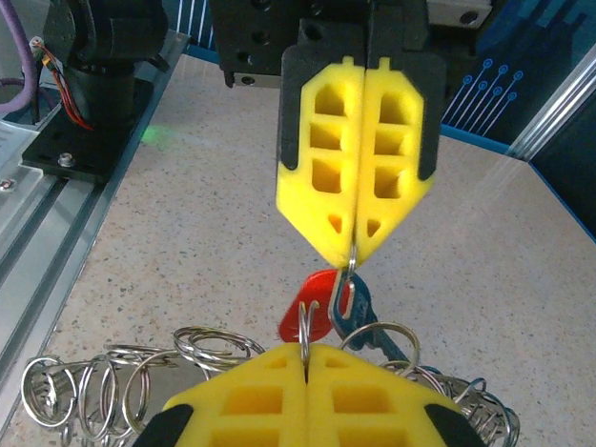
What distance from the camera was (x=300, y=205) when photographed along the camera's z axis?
118 millimetres

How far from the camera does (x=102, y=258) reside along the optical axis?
288mm

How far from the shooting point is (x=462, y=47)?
0.473 feet

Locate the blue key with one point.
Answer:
[362,312]

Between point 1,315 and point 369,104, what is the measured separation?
260 millimetres

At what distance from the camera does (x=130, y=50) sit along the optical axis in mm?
326

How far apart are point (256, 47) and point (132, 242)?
0.226 m

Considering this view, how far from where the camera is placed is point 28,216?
292 mm

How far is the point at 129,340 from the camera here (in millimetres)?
251

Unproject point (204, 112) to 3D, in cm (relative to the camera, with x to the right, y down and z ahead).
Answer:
(-12.1, -14.3, 48.5)

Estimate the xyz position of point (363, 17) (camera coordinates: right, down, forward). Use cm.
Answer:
(2.2, -6.8, 12.2)

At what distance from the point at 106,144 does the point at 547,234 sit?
0.615 metres

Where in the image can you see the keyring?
(137, 382)

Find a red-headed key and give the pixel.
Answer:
(316, 307)

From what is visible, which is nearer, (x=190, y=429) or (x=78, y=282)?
(x=190, y=429)

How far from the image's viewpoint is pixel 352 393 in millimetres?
70

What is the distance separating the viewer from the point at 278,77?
0.502 ft

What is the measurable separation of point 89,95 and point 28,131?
7.1 centimetres
